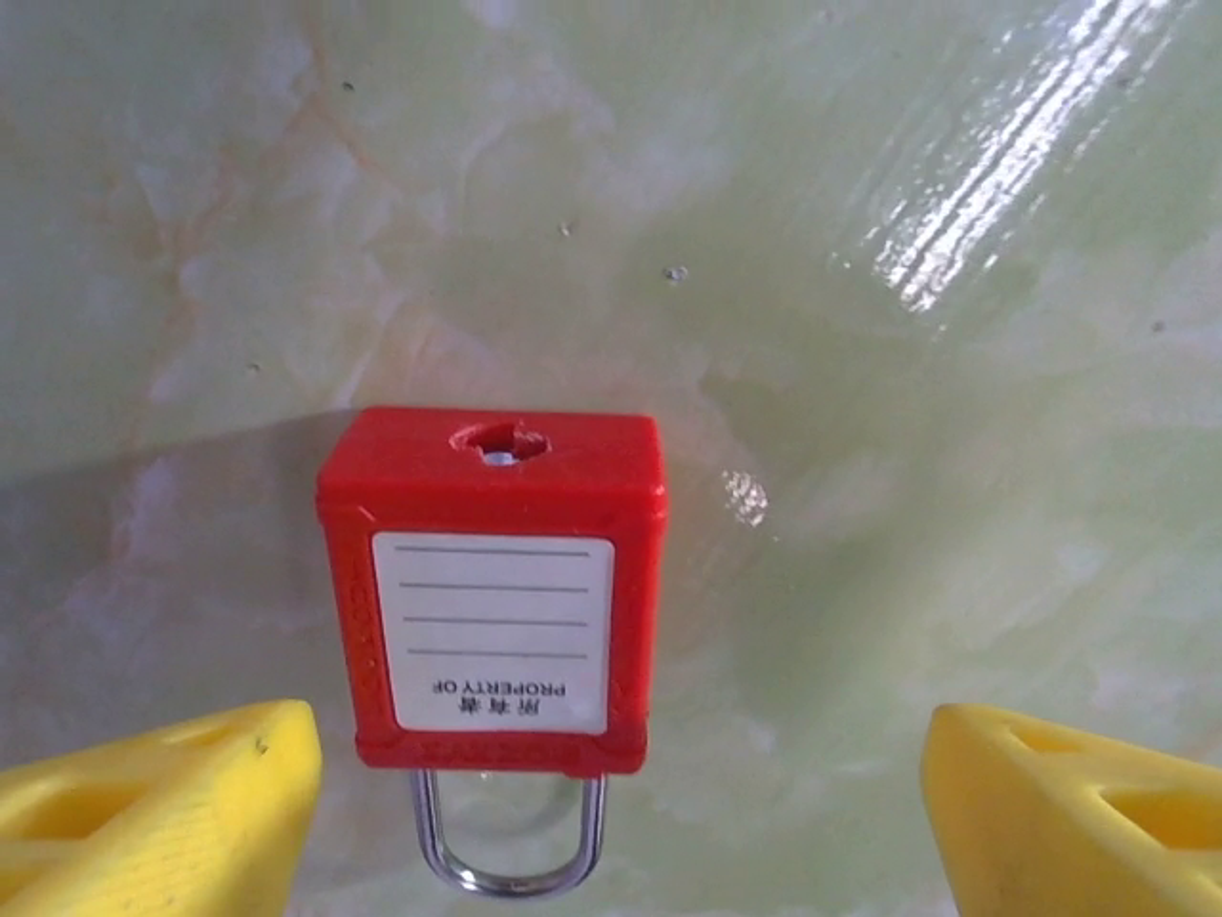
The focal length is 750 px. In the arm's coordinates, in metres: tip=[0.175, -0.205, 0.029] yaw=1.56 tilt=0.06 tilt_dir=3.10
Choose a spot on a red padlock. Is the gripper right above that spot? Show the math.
Red padlock: pixel (495, 583)
Where the gripper would land: (619, 692)
Gap right in the image ≈ -0.014 m
Gap up in the image ≈ 0.018 m
Image right, in the arm's axes = (cos(yaw), sin(yaw)) = (cos(1.56), sin(1.56)) = (0.011, 1.000)
Image up, in the arm's axes = (-sin(yaw), cos(yaw)) = (-1.000, 0.011)
Move = gap right × image right + gap up × image up = -0.014 × (0.011, 1.000) + 0.018 × (-1.000, 0.011) = (-0.018, -0.014) m
Goal = tip + move = (0.175, -0.205) + (-0.018, -0.014) = (0.157, -0.219) m
Distance to move = √((-0.018)² + (-0.014)²) = 0.023 m
Lined up (within 0.02 m)? 0.023 ≥ 0.02, so no
